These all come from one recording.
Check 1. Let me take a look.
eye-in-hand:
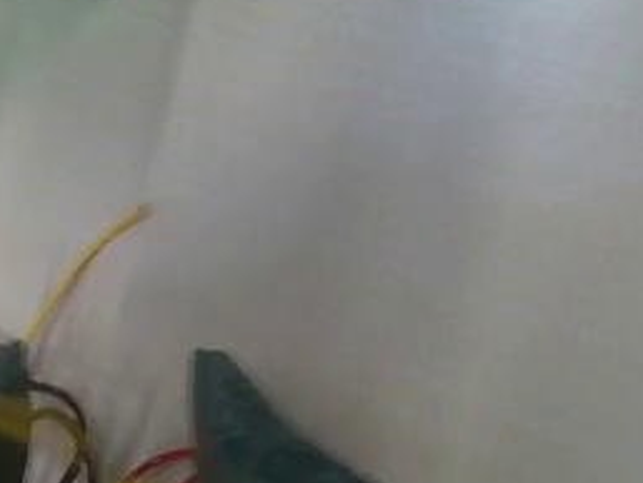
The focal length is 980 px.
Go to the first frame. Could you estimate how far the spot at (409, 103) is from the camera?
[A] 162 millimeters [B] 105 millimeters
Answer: A
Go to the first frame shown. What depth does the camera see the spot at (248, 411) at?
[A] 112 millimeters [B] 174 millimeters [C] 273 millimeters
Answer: A
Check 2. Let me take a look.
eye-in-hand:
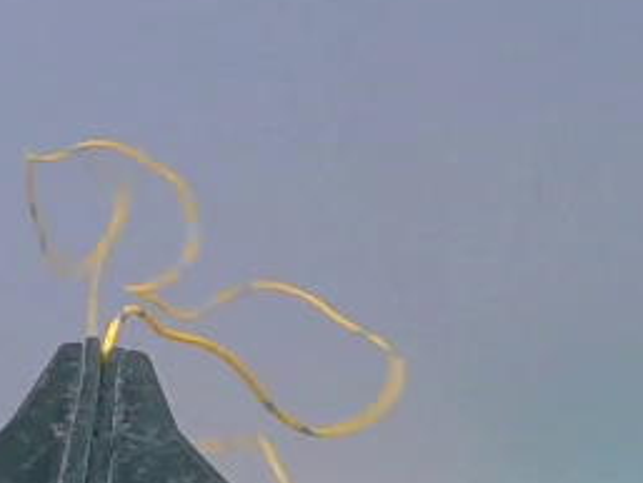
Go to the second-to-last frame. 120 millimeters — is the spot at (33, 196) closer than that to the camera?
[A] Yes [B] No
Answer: B
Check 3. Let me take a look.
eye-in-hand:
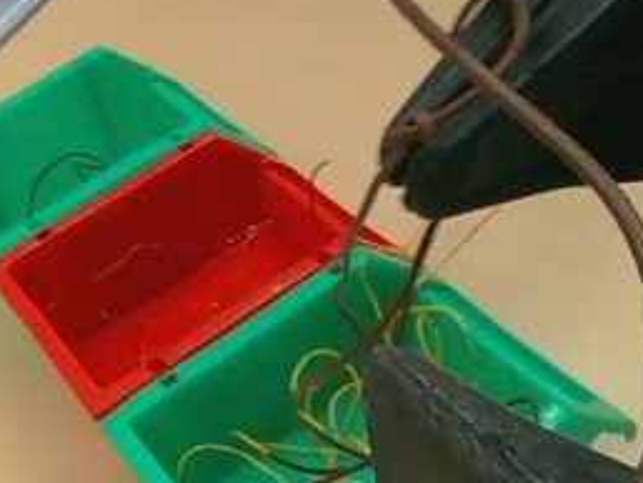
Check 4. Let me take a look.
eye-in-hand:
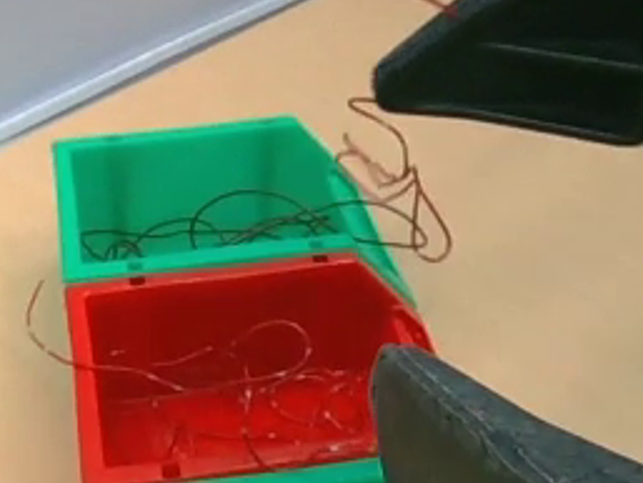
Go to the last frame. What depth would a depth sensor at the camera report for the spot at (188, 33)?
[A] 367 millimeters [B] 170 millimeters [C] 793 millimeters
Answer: C
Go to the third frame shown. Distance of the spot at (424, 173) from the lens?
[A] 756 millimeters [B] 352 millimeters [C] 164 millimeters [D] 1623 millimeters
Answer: C
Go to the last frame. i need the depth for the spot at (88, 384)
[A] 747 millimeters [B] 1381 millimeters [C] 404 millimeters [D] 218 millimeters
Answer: C
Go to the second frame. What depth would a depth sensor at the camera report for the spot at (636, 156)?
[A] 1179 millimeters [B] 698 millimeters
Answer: B
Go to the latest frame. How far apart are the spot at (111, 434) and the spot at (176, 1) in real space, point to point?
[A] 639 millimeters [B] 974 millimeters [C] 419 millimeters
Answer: C
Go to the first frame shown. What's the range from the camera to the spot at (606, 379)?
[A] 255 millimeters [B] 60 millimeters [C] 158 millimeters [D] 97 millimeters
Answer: C
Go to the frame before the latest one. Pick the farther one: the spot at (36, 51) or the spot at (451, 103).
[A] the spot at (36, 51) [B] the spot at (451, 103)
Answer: A
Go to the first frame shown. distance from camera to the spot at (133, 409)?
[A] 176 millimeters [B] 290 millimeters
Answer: A
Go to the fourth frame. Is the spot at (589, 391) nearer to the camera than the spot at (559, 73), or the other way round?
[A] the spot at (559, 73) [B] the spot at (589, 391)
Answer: A
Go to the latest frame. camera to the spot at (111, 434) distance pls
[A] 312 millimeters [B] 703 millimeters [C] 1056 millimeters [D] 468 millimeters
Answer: D
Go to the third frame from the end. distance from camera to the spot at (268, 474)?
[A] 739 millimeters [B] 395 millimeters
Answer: A
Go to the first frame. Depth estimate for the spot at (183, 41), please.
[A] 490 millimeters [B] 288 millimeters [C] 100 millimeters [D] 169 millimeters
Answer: D
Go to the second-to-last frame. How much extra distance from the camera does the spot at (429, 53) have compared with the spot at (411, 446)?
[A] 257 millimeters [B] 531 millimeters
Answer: B
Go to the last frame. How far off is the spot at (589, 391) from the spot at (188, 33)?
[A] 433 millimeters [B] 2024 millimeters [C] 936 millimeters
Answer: A
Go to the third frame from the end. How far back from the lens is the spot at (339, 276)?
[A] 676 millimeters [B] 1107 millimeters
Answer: A
